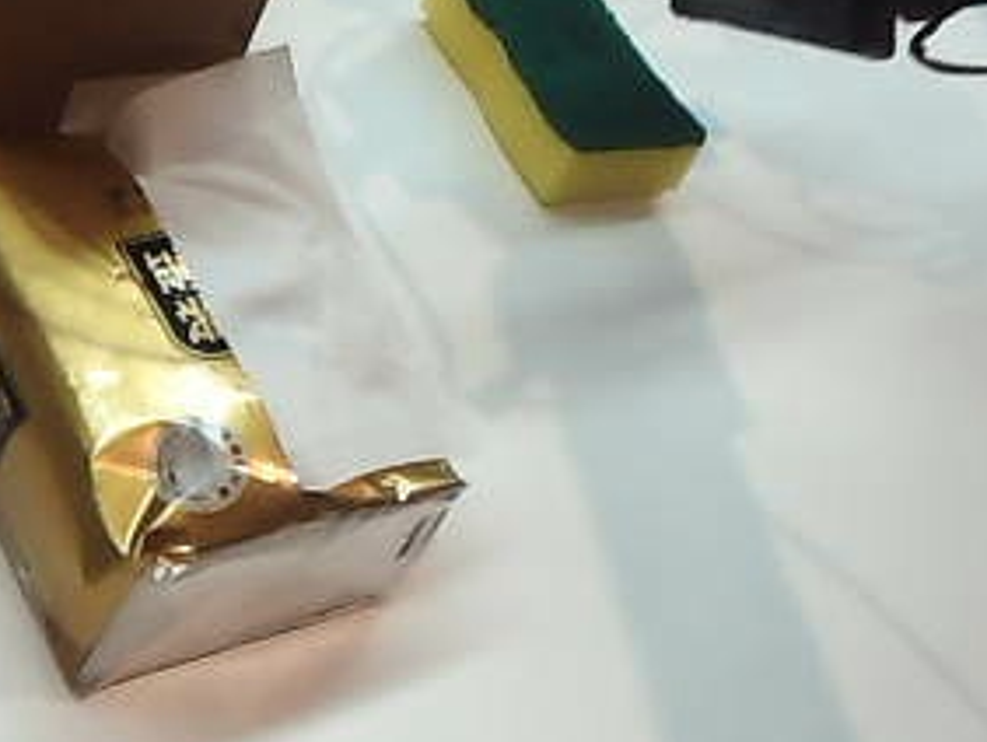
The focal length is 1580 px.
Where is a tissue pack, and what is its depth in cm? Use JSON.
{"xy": [152, 512], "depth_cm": 36.0}
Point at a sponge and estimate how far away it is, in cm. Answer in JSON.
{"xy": [582, 117], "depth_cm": 57.9}
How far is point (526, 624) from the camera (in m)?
0.457
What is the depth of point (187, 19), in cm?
42.1
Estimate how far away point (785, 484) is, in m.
0.541
